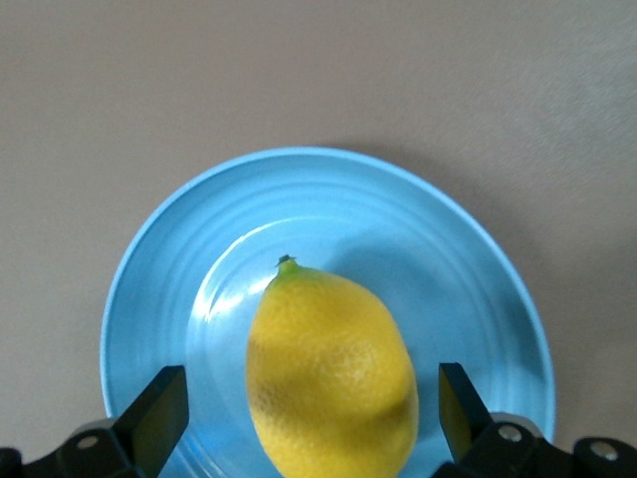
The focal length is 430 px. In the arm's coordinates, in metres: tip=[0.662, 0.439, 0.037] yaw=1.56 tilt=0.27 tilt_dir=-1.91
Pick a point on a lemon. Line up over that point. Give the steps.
Lemon: at (333, 394)
Spot straight below the gripper: (314, 370)
Gap right in the image ~ 0.016 m
Gap up in the image ~ 0.005 m, ignoring height (the point only appears below the landing spot because of the viewpoint)
Image right, in the arm's axes = (cos(yaw), sin(yaw)) = (cos(1.56), sin(1.56)) = (0.011, 1.000)
Image up, in the arm's axes = (-sin(yaw), cos(yaw)) = (-1.000, 0.011)
Move = gap right * image right + gap up * image up = 0.016 * (0.011, 1.000) + 0.005 * (-1.000, 0.011) = (-0.005, 0.016) m
Goal = tip + move = (0.662, 0.439) + (-0.005, 0.016) = (0.657, 0.455) m
Length of the move = sqrt((-0.005)**2 + 0.016**2) = 0.017 m
Lined up to begin with (within 0.02 m)? 0.017 < 0.02, so yes
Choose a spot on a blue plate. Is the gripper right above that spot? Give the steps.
Blue plate: at (357, 218)
Spot straight below the gripper: (314, 370)
Gap right in the image ~ 0.013 m
Gap up in the image ~ 0.058 m
Image right, in the arm's axes = (cos(yaw), sin(yaw)) = (cos(1.56), sin(1.56)) = (0.011, 1.000)
Image up, in the arm's axes = (-sin(yaw), cos(yaw)) = (-1.000, 0.011)
Move = gap right * image right + gap up * image up = 0.013 * (0.011, 1.000) + 0.058 * (-1.000, 0.011) = (-0.058, 0.014) m
Goal = tip + move = (0.662, 0.439) + (-0.058, 0.014) = (0.604, 0.453) m
Length of the move = sqrt((-0.058)**2 + 0.014**2) = 0.060 m
Lined up (within 0.02 m)? 0.060 >= 0.02, so no
